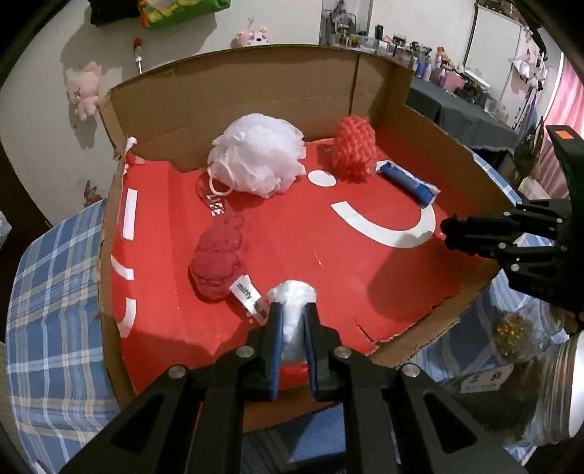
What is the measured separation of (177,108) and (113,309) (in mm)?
194

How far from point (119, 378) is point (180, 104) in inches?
9.16

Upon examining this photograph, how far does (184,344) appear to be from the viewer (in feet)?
0.41

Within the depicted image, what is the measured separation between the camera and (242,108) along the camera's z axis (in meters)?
0.20

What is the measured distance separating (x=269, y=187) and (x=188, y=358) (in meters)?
0.15

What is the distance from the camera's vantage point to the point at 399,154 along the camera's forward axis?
0.889ft

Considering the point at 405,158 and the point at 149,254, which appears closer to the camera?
the point at 149,254

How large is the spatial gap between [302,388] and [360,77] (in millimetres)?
329

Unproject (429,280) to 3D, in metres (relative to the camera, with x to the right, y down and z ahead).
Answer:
(0.121, 0.024, 0.171)

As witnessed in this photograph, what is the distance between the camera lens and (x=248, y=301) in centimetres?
14.0

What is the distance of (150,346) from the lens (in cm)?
10.9

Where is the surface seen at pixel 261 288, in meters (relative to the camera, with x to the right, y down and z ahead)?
(-0.023, 0.026, 0.164)

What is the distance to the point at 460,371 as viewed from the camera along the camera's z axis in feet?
0.43

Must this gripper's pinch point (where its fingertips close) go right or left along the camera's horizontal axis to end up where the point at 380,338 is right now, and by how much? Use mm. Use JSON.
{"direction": "right", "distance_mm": 60}

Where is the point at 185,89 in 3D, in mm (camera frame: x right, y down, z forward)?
(-105, -160, 156)

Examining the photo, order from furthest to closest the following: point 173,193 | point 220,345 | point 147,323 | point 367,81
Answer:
point 367,81 → point 173,193 → point 220,345 → point 147,323

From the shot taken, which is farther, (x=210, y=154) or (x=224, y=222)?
(x=210, y=154)

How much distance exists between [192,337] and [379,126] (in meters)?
0.36

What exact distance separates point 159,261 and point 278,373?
12.5 cm

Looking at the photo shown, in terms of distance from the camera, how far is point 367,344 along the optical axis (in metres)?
0.14

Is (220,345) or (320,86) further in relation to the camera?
(320,86)

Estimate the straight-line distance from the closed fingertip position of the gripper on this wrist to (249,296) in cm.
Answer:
3.0

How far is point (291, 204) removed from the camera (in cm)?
21.1

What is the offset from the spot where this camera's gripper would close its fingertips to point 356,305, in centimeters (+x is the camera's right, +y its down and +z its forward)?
(4.7, 0.4, 2.8)

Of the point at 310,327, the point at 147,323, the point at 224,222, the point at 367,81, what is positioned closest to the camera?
the point at 310,327

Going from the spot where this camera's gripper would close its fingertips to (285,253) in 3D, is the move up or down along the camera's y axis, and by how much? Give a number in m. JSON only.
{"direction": "up", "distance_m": 0.035}

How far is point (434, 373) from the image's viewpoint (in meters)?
0.13
